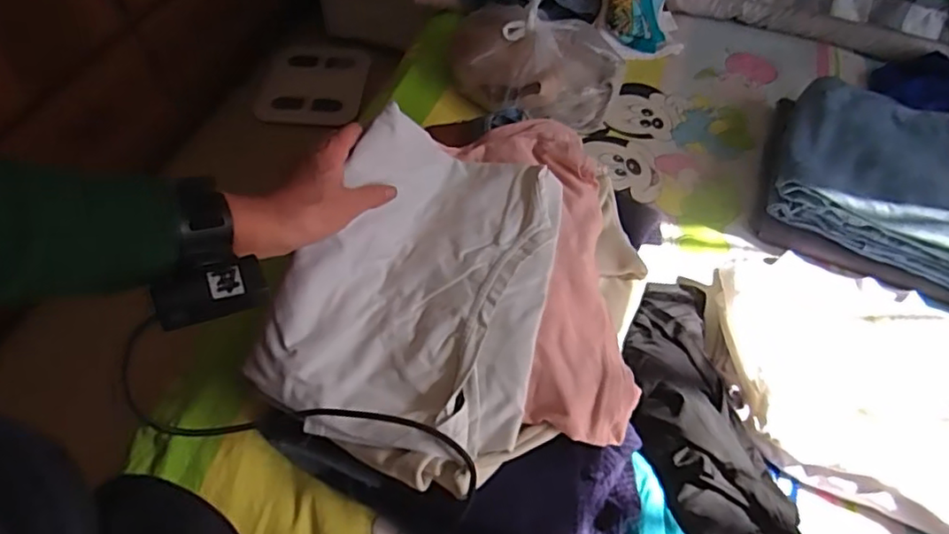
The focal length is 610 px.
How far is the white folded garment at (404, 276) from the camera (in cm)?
52.8
